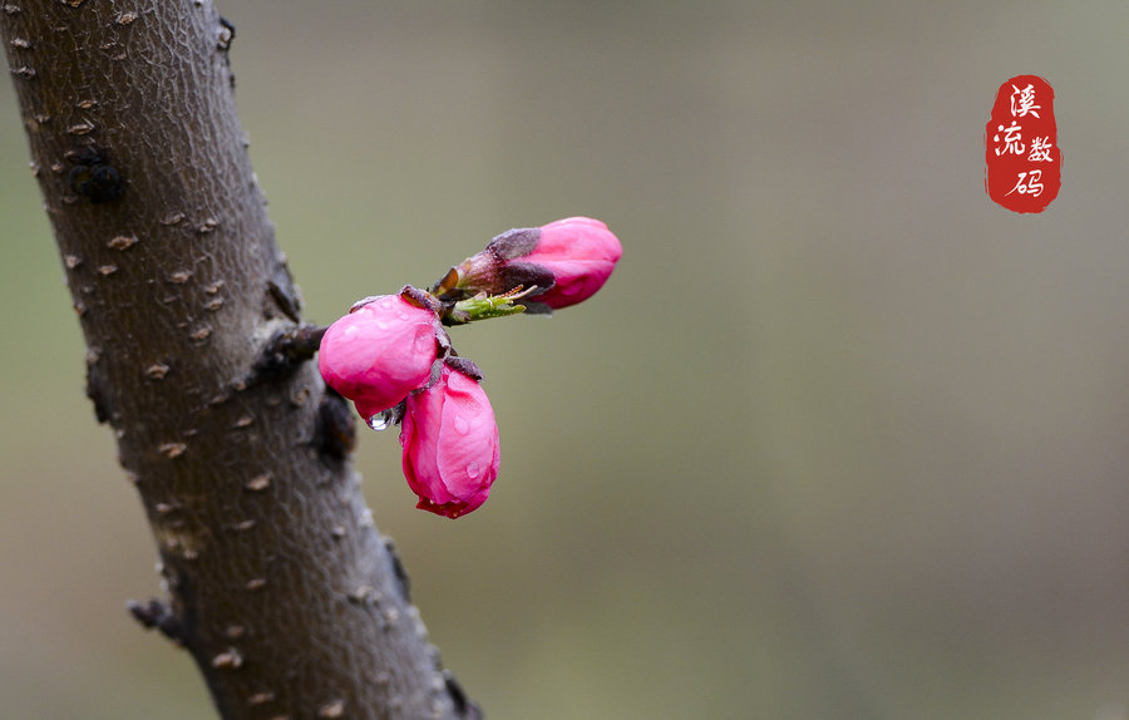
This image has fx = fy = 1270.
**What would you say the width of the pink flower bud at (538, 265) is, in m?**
0.01 m

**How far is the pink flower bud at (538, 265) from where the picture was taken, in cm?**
16 cm

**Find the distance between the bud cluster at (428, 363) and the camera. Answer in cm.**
14 cm

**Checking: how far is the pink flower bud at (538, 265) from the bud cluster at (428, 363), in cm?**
2 cm

